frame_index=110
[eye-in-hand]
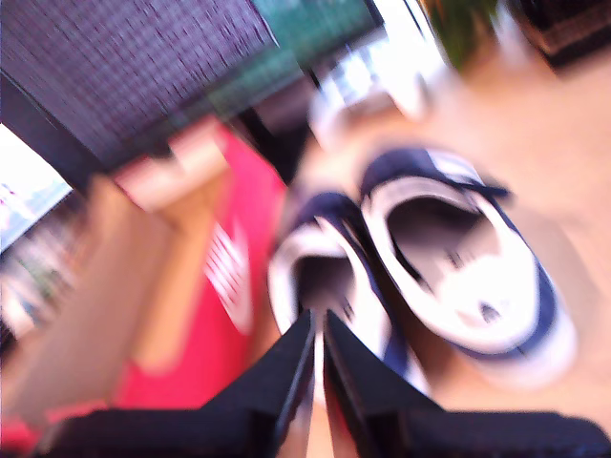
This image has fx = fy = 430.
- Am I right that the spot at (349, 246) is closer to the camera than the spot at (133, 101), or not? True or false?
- true
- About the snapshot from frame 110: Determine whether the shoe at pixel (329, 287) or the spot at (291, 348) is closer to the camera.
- the spot at (291, 348)
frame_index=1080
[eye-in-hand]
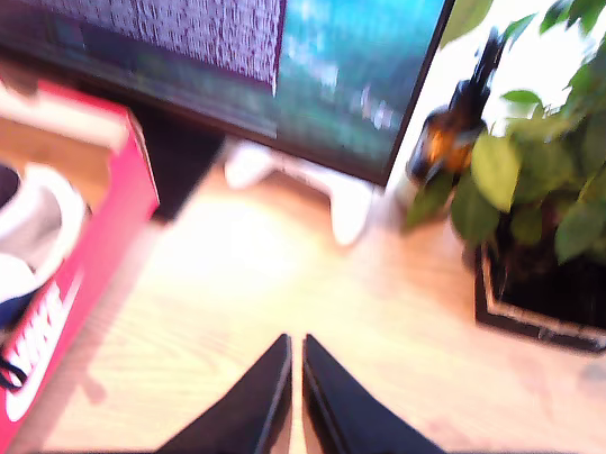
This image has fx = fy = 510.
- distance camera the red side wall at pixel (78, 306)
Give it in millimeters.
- 407 mm
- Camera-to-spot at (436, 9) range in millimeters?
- 303 mm
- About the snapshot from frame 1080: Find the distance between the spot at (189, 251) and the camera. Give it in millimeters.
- 488 mm
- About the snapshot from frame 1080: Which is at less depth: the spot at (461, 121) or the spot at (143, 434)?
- the spot at (143, 434)
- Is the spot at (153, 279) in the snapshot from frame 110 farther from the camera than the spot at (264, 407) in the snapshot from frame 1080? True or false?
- true
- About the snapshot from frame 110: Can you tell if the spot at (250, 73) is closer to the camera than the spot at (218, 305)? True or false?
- false
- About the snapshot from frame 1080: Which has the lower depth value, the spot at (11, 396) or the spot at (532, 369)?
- the spot at (11, 396)
